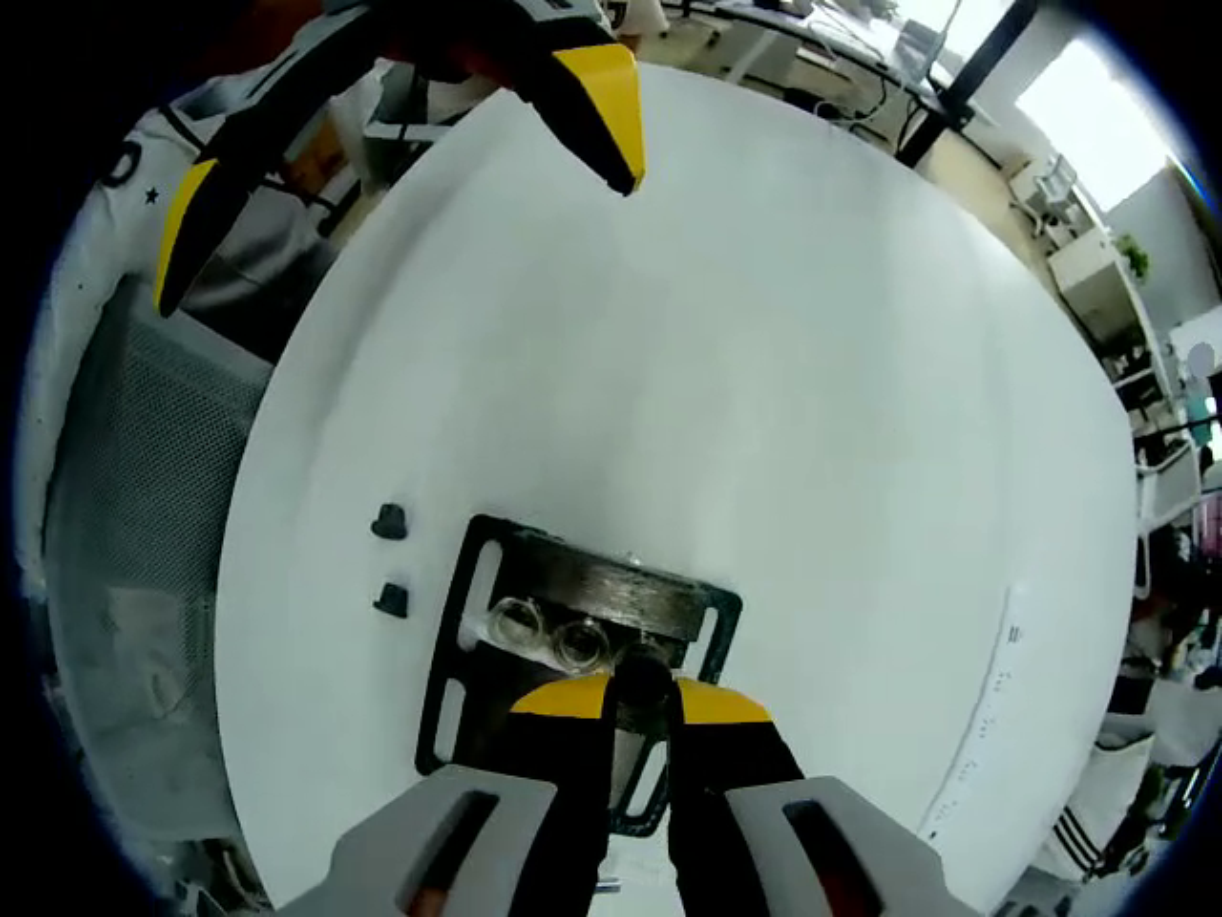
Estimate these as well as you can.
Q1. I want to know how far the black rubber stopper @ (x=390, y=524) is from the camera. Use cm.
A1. ~17.1 centimetres.

